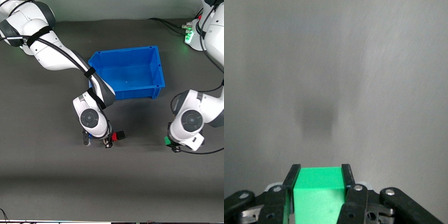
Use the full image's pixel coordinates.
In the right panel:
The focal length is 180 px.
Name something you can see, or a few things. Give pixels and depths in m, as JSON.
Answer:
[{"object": "green cube", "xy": [317, 193], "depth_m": 0.122}]

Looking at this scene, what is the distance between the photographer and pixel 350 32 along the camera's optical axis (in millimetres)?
214

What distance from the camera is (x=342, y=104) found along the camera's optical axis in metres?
0.222

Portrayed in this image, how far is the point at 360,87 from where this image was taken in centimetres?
22.0

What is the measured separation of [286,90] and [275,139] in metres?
0.063

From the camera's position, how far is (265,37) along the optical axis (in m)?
0.217

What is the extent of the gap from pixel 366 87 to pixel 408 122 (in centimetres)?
6.6

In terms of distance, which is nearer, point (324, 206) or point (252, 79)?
point (324, 206)

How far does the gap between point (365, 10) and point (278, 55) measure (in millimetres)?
116

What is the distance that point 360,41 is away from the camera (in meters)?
0.215

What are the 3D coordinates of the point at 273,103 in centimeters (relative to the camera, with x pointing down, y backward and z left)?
(-1.1, -22.4, 7.8)

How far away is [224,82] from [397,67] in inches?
8.41

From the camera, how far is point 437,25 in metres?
0.211

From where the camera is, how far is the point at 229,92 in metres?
0.224

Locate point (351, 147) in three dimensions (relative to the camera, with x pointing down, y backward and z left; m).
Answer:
(0.044, -0.227, -0.020)

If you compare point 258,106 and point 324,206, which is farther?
point 258,106

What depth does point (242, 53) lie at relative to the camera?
21.9 centimetres

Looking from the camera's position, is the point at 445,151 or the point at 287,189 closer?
the point at 287,189
